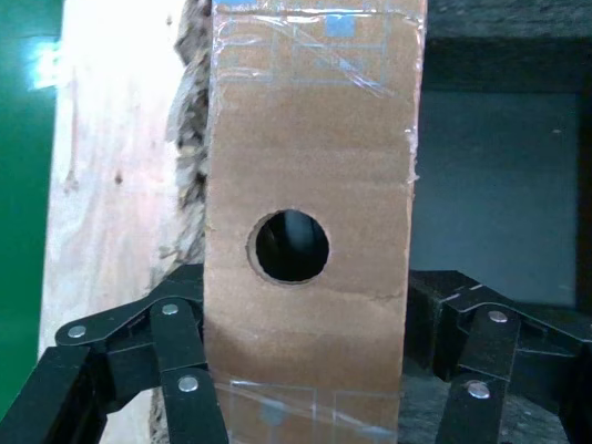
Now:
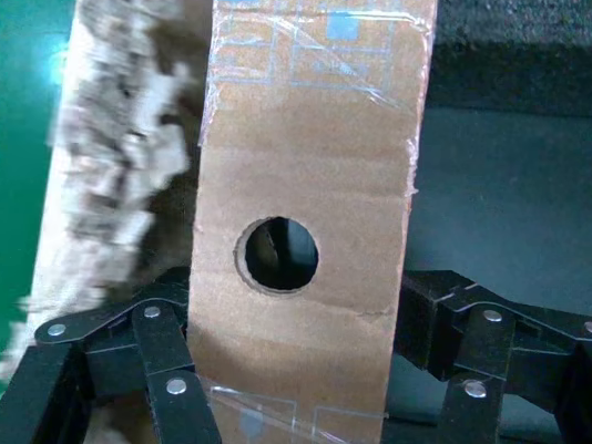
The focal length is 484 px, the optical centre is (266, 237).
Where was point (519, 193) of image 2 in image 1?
[479, 160]
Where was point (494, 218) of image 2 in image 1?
[460, 184]
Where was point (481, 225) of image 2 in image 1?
[449, 191]
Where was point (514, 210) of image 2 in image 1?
[476, 176]
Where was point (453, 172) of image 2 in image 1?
[422, 145]
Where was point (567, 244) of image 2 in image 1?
[522, 202]
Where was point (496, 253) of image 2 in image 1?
[463, 214]
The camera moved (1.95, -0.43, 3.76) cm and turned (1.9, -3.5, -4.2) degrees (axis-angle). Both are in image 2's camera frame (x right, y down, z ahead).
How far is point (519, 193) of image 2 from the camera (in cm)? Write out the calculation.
Match in image 1: (479, 160)
Lens distortion: small
Corrected for the turn = (479, 160) rotated by (-1.9, 3.5, 4.2) degrees = (519, 192)
Disparity in y = 192 - 193 = -1 px, too small to triangulate
Depth: about 32.8 cm
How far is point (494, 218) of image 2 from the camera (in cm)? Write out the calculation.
Match in image 1: (460, 184)
Lens distortion: small
Corrected for the turn = (460, 184) rotated by (-1.9, 3.5, 4.2) degrees = (498, 215)
Disparity in x = 498 - 494 = 4 px, too small to triangulate
Depth: about 33.1 cm
